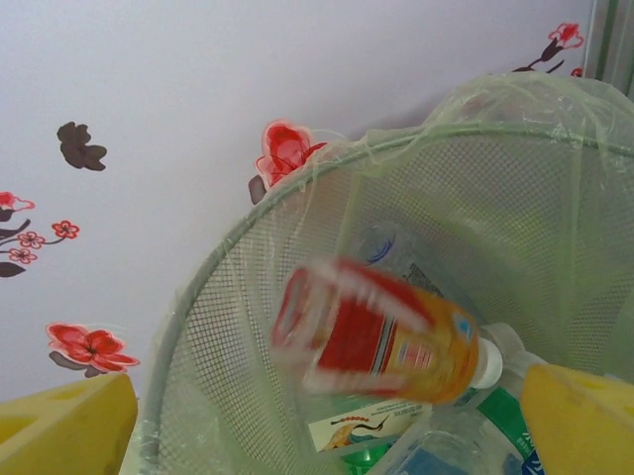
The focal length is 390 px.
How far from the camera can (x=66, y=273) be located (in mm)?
374

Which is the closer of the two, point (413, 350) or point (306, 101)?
point (413, 350)

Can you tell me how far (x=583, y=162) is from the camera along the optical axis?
19.1 centimetres

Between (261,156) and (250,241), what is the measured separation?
121 millimetres

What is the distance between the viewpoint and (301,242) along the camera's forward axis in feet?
0.829

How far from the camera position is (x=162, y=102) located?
284mm

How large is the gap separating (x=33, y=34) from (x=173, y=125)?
97mm

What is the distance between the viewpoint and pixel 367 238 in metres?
0.272

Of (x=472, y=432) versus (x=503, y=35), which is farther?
(x=503, y=35)

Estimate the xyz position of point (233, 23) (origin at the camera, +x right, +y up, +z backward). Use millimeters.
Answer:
(-58, 145, -258)

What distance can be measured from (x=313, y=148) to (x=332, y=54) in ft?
0.258

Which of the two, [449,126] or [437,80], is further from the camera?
[437,80]

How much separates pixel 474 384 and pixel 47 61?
1.097ft

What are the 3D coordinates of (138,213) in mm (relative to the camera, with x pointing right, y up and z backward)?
(-163, 22, -344)

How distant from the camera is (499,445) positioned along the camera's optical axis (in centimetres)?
21.4

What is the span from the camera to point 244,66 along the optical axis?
0.278m

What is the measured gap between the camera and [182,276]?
0.406 m
